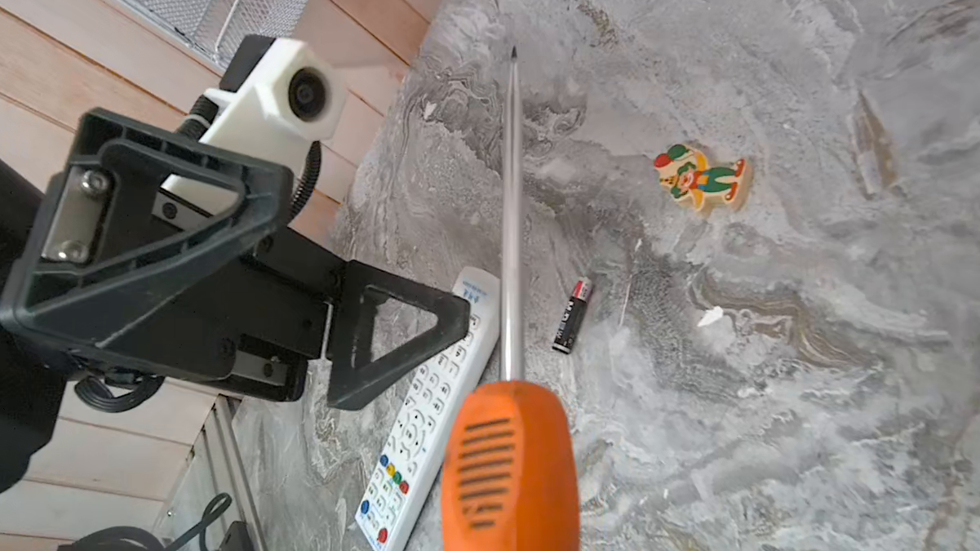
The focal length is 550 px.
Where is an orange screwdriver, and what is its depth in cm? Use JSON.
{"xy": [503, 484], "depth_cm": 7.9}
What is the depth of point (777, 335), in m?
0.234
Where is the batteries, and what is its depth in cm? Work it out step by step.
Location: (569, 326)
Edge pixels: (560, 351), (586, 279)
Span in pixels = sqrt((586 - 560)^2 + (351 - 279)^2) = 77 px
Real span: about 4.1 cm
Distance from the camera = focal length * real span / span in pixels = 550 * 4.1 / 77 = 29.3 cm
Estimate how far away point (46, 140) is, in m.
0.533
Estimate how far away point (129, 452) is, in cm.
66.7
